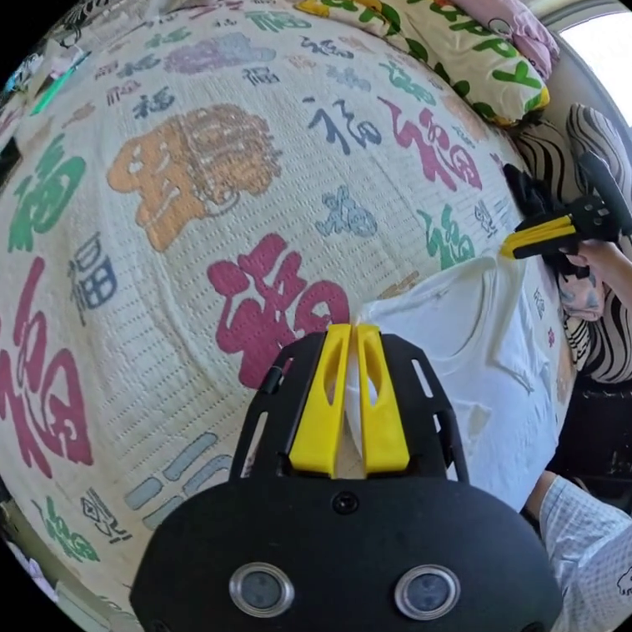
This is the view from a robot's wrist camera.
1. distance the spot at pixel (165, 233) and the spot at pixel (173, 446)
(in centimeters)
20.0 centimeters
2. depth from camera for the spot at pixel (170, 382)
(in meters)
0.188 meters
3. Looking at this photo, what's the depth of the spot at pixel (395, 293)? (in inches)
10.4 inches
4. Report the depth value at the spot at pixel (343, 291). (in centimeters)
24.8 centimeters
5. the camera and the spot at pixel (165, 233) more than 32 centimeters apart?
nope
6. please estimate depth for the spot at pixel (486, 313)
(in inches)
12.2 inches
